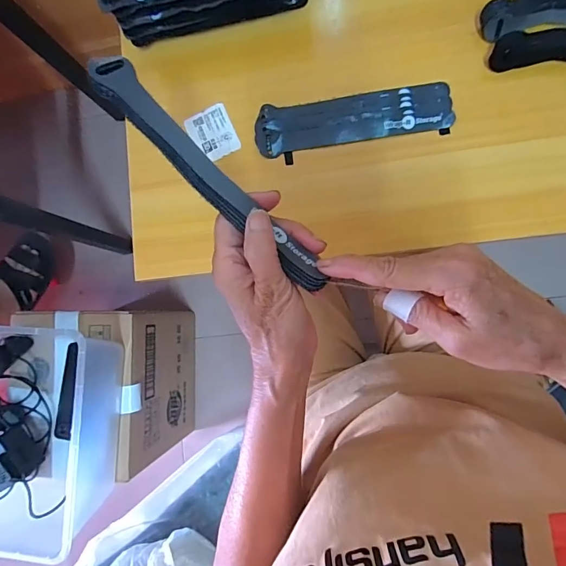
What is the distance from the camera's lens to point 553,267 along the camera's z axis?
0.858 metres

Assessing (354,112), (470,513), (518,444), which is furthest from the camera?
(354,112)

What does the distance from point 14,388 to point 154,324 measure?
0.257 meters

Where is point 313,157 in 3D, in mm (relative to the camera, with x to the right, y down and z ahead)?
(33, -135, 425)

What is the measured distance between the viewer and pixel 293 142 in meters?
0.424

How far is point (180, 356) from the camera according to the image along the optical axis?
0.860m

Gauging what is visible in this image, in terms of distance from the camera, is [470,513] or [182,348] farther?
[182,348]

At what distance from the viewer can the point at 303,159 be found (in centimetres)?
42.5

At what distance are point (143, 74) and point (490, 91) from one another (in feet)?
1.238

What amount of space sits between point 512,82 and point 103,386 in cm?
67.9

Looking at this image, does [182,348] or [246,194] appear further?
[182,348]

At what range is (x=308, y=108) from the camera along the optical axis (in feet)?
1.388

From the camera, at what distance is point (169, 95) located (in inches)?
18.07

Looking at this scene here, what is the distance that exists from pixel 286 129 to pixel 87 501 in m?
0.608

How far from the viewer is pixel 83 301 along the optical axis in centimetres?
101.7

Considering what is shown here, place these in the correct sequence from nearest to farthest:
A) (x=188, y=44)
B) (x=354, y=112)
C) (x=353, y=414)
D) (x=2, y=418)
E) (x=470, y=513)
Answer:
(x=470, y=513) → (x=353, y=414) → (x=354, y=112) → (x=188, y=44) → (x=2, y=418)

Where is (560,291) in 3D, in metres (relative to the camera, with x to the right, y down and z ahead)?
(0.604, 0.019, 0.863)

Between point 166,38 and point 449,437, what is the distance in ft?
1.649

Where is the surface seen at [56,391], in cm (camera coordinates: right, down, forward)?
(-38.7, 18.5, 67.8)

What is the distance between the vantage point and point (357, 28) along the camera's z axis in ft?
1.403

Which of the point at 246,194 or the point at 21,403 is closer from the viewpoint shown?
the point at 246,194

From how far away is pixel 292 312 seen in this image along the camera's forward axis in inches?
9.78

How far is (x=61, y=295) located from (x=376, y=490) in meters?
0.961
